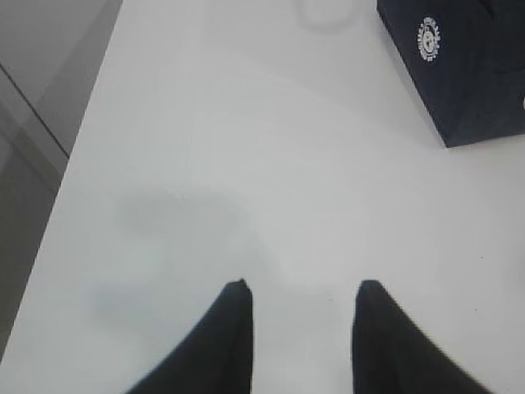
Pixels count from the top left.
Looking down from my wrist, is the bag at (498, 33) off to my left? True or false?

false

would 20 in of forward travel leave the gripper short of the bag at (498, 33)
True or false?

false

